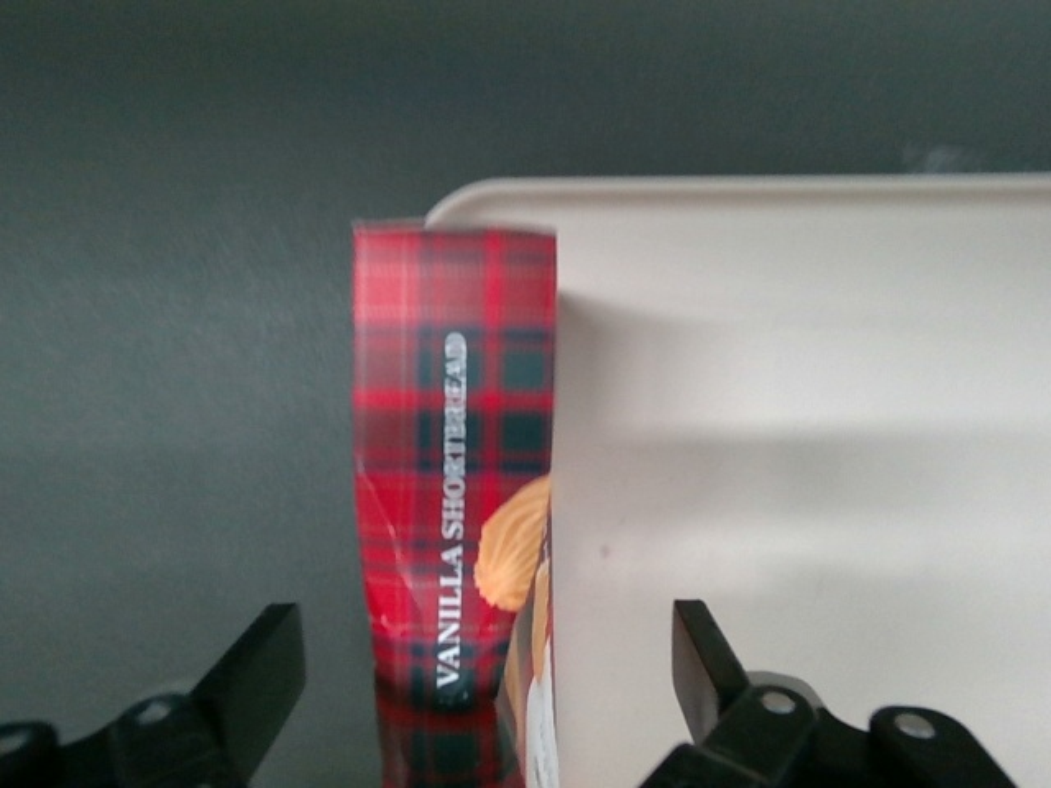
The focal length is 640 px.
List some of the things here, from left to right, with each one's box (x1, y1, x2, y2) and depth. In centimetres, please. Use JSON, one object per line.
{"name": "red plaid shortbread box", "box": [351, 223, 555, 709], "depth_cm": 12.2}
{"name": "white plastic tray", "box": [429, 177, 1051, 788], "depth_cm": 23.8}

